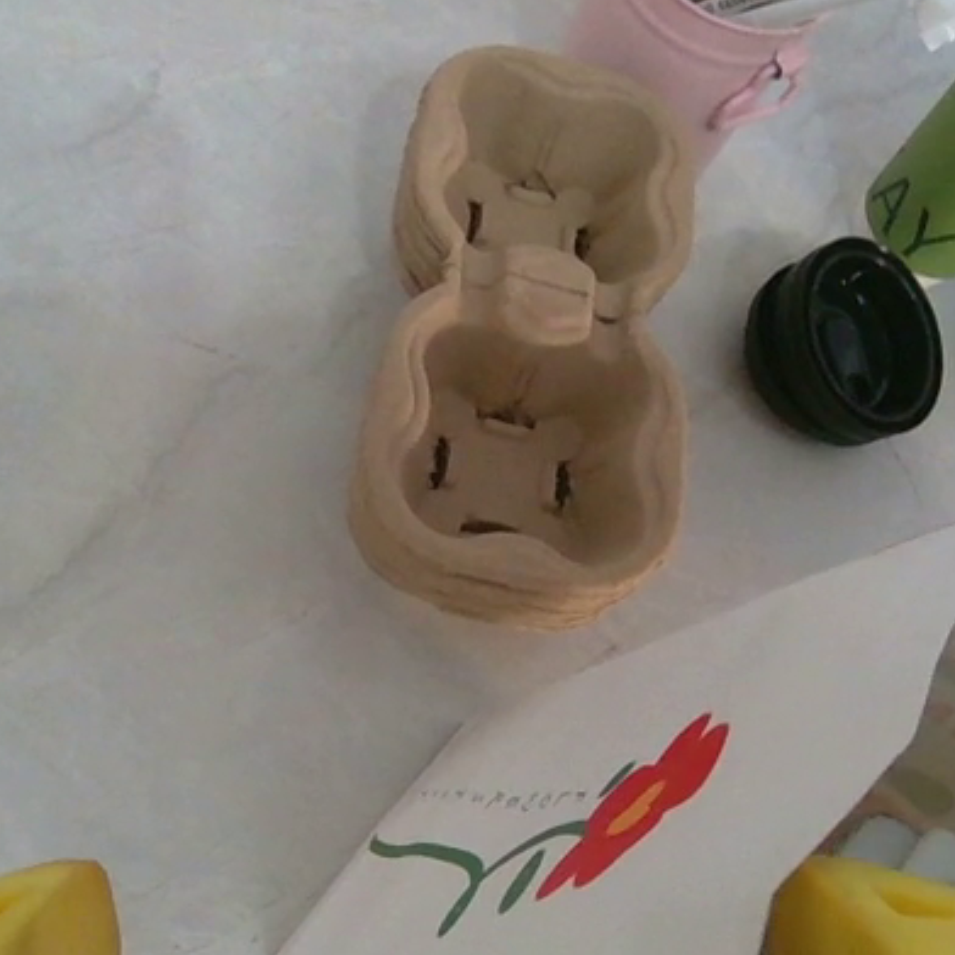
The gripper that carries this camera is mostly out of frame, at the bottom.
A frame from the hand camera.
> displacement to the cup at (722, 71), fingertip origin, gripper axes
I need it in m. Round it.
right by 0.11 metres, up by 0.08 metres and forward by 0.35 metres
